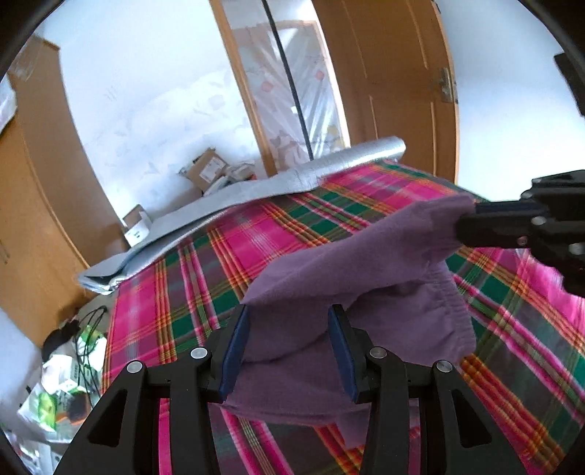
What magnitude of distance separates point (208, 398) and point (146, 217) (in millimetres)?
1318

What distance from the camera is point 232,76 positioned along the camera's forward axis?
95.0 cm

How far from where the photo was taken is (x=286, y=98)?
54.32 inches

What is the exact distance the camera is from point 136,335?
0.29 metres

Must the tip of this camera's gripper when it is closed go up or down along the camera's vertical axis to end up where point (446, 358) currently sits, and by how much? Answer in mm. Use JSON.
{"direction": "down", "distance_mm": 41}

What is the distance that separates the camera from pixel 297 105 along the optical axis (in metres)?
1.45

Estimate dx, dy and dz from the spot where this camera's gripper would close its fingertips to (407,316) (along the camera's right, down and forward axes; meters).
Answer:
(0.088, 0.014, 0.018)

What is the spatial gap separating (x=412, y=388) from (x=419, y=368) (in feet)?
0.03

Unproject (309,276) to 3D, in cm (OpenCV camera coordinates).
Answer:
(1.0, 1.3, 12.1)

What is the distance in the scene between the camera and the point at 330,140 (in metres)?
1.71

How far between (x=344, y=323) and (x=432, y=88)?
4.129 feet

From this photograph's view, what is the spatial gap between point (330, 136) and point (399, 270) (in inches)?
73.54

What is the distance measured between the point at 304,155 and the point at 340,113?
0.50 metres

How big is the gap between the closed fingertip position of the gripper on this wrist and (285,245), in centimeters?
24.0

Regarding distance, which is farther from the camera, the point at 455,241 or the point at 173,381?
the point at 455,241

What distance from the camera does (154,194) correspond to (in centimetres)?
110.9

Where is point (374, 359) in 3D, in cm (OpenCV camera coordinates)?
(3.0, 3.9, 7.1)

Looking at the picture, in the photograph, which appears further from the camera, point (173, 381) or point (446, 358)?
point (446, 358)

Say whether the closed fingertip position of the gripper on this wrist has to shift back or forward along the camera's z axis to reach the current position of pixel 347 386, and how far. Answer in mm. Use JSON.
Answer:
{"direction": "back", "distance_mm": 61}

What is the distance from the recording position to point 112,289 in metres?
0.41

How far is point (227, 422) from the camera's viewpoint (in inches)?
6.74

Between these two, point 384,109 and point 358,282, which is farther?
point 384,109

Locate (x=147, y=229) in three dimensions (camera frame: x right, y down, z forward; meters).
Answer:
(-0.792, -0.125, 1.061)

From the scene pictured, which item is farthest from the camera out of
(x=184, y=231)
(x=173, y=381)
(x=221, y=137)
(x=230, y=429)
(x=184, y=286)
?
(x=221, y=137)

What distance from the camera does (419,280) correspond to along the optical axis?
17.2 cm

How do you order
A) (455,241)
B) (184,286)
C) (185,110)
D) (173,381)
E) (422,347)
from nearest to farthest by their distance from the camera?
1. (173,381)
2. (455,241)
3. (422,347)
4. (184,286)
5. (185,110)

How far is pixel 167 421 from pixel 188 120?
1.29m
